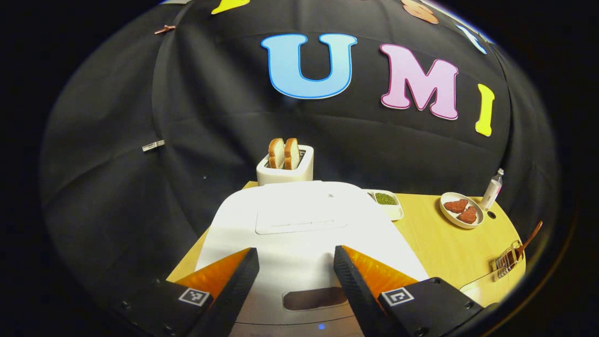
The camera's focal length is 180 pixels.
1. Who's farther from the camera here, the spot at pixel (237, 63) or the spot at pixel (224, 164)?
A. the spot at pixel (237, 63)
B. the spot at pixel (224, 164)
B
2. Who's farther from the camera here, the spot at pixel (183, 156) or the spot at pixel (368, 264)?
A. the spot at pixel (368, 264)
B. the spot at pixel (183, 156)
B
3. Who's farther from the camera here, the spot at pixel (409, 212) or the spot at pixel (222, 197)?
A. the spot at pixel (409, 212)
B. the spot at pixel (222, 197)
B
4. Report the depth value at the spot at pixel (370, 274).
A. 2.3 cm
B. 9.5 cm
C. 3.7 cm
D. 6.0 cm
B
